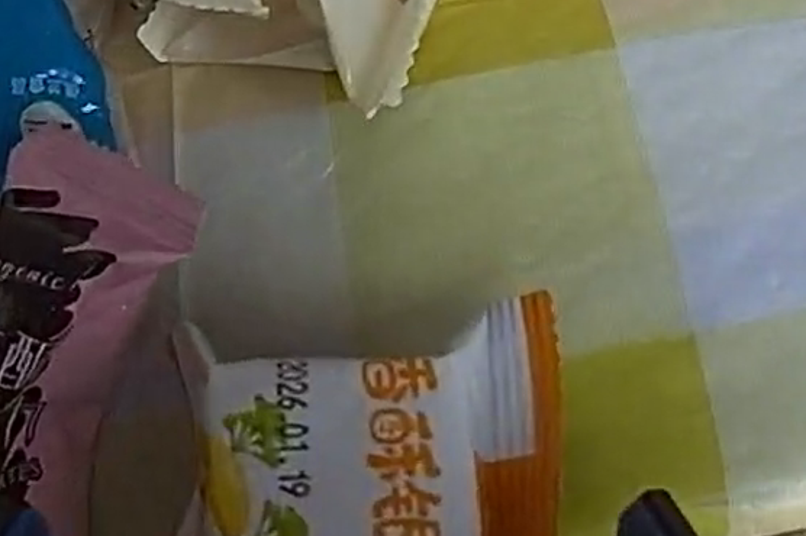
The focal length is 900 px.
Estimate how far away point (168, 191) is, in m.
0.133
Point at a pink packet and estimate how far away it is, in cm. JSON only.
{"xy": [86, 232], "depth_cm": 13.1}
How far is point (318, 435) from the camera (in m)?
0.118
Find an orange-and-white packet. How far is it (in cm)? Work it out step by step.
Position in the image: (376, 506)
Edges: (191, 511), (559, 501)
Span in the image = sqrt((559 - 191)**2 + (511 - 501)**2) = 368 px
Actual span ~ 5.0 cm
Distance from the camera = focal length * actual span / span in the image = 900 * 5.0 / 368 = 12.2 cm
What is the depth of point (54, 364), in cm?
13.1
